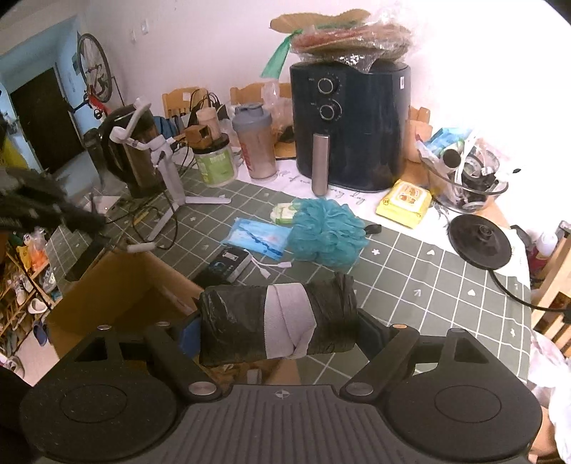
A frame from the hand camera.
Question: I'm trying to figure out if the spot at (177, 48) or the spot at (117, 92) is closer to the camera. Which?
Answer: the spot at (177, 48)

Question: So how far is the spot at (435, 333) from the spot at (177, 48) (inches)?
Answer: 63.4 in

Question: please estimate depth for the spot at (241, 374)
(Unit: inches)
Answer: 12.7 in

